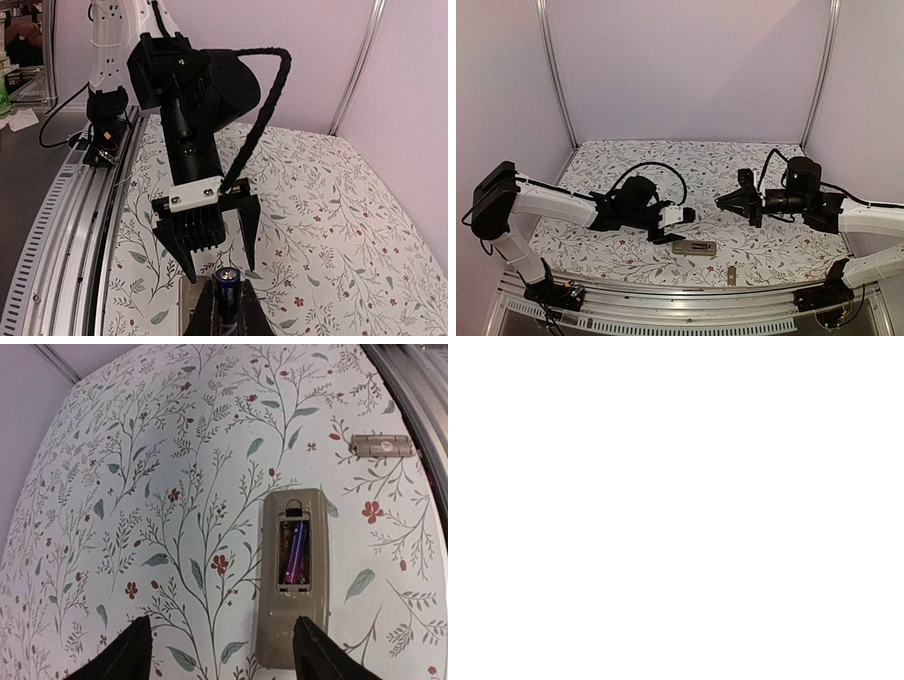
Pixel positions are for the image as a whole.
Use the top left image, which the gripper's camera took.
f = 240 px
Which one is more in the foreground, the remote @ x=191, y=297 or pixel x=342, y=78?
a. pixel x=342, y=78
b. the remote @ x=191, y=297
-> b
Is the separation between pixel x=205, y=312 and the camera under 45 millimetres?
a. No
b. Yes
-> a
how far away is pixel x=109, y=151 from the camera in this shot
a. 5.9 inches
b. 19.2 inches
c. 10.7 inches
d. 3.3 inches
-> b
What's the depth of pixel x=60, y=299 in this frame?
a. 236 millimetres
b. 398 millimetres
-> a
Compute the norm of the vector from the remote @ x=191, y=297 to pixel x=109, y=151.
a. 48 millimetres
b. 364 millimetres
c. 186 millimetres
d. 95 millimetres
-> b
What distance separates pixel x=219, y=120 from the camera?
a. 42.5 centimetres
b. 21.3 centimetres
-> b
